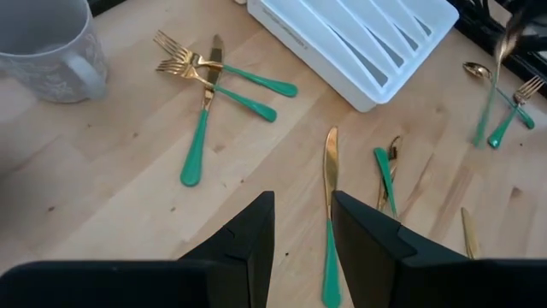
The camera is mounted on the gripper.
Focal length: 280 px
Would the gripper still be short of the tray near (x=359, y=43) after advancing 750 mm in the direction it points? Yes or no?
No.

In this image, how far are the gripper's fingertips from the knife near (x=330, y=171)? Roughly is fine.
270 mm.

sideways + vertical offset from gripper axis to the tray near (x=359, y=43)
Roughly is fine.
Right 128 mm; up 77 mm.

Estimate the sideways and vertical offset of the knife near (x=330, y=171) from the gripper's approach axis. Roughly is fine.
Right 62 mm; down 90 mm.

